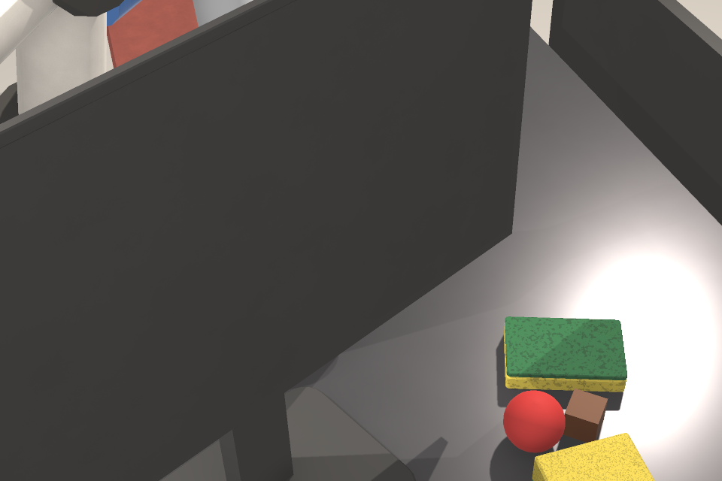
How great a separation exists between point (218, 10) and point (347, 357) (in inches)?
15.02

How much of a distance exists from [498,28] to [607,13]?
703 mm

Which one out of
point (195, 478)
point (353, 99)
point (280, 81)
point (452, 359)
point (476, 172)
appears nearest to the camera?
point (280, 81)

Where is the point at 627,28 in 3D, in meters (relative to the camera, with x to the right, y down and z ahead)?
(0.346, -0.276, 1.522)

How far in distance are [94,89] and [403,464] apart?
1.757 feet

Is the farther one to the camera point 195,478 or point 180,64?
point 195,478

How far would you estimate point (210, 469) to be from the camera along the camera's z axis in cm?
107.3

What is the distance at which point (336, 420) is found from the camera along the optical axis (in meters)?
1.109

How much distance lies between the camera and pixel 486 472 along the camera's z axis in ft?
3.525

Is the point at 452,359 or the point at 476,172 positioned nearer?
the point at 476,172

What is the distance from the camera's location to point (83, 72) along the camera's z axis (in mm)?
1056

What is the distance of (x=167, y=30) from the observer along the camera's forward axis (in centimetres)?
233.8

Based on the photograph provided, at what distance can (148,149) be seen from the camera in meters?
0.715

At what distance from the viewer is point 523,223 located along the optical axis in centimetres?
131.1

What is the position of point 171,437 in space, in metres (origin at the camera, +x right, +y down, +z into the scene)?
(-0.144, 0.149, 0.887)

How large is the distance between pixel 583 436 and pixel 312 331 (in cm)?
30.6

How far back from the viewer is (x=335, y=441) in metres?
1.092

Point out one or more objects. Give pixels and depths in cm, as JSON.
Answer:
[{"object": "ball", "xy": [534, 421], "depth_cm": 105.2}]
